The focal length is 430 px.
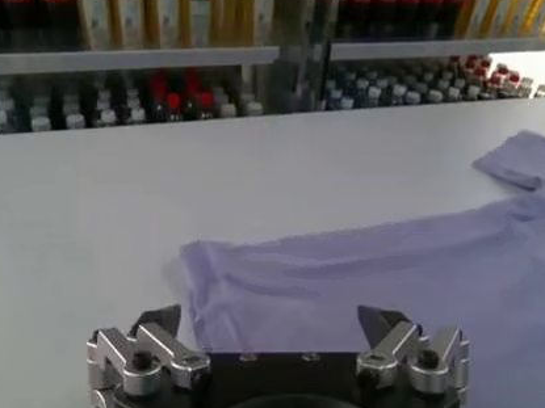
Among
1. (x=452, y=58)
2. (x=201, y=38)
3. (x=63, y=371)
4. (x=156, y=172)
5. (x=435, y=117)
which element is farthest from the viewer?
(x=452, y=58)

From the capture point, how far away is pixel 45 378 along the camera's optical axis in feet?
0.720

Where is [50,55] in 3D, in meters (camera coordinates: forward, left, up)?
(0.835, 0.443, 0.295)

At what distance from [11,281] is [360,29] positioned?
3.404 feet

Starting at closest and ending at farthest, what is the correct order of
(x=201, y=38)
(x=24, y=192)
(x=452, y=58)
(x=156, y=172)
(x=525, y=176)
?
(x=24, y=192) < (x=156, y=172) < (x=525, y=176) < (x=201, y=38) < (x=452, y=58)

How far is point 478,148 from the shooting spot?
50.7 cm

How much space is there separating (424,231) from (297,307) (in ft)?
0.472

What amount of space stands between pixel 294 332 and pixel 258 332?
22 mm

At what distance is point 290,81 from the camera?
1.020 m

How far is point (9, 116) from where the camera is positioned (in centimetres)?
91.0

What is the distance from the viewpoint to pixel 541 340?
0.917ft

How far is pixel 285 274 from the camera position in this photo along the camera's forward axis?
0.303 metres

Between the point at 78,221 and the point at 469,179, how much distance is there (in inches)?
14.59

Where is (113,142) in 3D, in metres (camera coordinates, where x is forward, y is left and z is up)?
(0.432, 0.162, 0.063)

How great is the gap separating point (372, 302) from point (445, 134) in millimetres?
311

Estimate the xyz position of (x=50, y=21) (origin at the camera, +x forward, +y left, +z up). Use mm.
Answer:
(834, 443, 363)

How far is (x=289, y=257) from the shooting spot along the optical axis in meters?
0.319

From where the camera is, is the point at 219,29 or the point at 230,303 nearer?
the point at 230,303

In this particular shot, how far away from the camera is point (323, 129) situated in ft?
1.654

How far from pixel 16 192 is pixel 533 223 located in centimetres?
44.3

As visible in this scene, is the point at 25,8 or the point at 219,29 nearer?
the point at 25,8

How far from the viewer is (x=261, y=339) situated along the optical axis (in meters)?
0.257

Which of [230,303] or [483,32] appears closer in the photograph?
[230,303]
